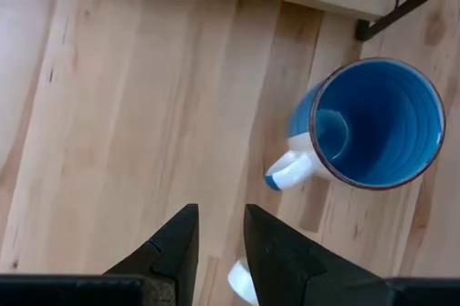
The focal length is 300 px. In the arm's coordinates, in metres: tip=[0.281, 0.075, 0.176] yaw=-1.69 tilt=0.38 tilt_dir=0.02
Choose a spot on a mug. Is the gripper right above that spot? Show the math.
Mug: at (367, 130)
Going straight down, the gripper lands at: (219, 191)
Error right in the image ≈ 0.129 m
Error up in the image ≈ 0.056 m
Image right, in the arm's axes = (cos(yaw), sin(yaw)) = (cos(-1.69), sin(-1.69)) = (-0.119, -0.993)
Image up, in the arm's axes = (-sin(yaw), cos(yaw)) = (0.993, -0.119)
Move = error right × image right + error up × image up = 0.129 × (-0.119, -0.993) + 0.056 × (0.993, -0.119) = (0.040, -0.135) m
New position = tip + move = (0.281, 0.075) + (0.040, -0.135) = (0.321, -0.060) m
Distance to move = √(0.040² + (-0.135)²) = 0.141 m
Lined up (within 0.02 m)? 0.141 ≥ 0.02, so no
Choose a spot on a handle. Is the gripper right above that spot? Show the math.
Handle: at (292, 168)
Going straight down, the gripper lands at: (219, 191)
Error right in the image ≈ 0.052 m
Error up in the image ≈ 0.020 m
Image right, in the arm's axes = (cos(yaw), sin(yaw)) = (cos(-1.69), sin(-1.69)) = (-0.119, -0.993)
Image up, in the arm's axes = (-sin(yaw), cos(yaw)) = (0.993, -0.119)
Move = error right × image right + error up × image up = 0.052 × (-0.119, -0.993) + 0.020 × (0.993, -0.119) = (0.014, -0.054) m
New position = tip + move = (0.281, 0.075) + (0.014, -0.054) = (0.295, 0.021) m
Distance to move = √(0.014² + (-0.054)²) = 0.056 m
Lined up (within 0.02 m)? 0.056 ≥ 0.02, so no
